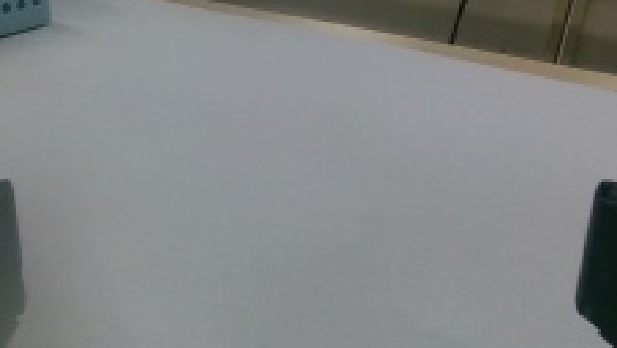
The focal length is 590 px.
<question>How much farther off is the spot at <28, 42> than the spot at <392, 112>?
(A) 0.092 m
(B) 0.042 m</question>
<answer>A</answer>
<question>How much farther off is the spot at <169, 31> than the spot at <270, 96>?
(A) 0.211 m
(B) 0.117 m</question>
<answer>B</answer>
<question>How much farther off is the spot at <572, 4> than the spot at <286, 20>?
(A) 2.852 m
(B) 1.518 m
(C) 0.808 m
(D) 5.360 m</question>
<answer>C</answer>
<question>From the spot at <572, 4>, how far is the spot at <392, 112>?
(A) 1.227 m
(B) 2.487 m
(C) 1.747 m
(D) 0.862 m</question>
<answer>A</answer>
